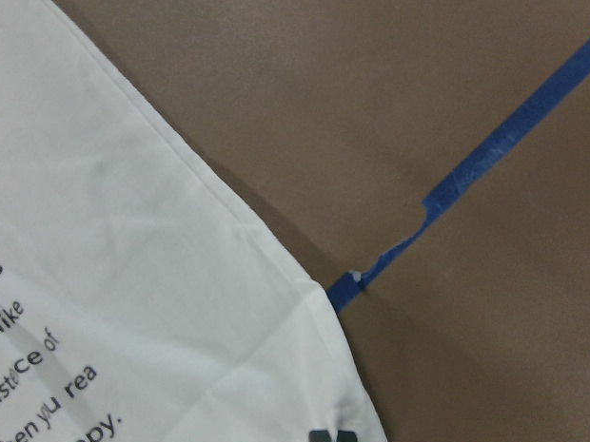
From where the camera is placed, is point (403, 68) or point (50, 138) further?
point (50, 138)

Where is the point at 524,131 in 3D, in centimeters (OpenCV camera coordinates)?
(9.4, -3.7, 18.0)

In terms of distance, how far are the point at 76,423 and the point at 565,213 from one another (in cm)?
22.7

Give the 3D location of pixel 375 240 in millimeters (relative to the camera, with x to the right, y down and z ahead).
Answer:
(34, 8, 186)

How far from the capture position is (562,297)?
172 mm

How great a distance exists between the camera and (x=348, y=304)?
0.185 meters

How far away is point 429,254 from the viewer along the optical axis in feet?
0.596

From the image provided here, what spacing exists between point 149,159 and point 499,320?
6.52 inches

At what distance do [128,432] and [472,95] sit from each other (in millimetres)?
207

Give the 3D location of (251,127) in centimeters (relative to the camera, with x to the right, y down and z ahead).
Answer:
(-2.0, -4.2, 19.8)

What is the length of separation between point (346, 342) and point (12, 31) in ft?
0.730

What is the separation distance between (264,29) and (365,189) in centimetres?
8.7

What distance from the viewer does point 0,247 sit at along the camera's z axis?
0.691ft

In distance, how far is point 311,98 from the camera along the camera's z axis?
7.68 inches

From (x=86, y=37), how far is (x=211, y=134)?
82 mm

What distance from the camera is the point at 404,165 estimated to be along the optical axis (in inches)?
7.33

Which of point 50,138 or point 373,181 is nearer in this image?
point 373,181

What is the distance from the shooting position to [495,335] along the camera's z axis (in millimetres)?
175

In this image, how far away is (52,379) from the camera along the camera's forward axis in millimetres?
200

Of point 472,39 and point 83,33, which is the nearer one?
point 472,39

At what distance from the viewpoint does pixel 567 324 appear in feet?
0.563
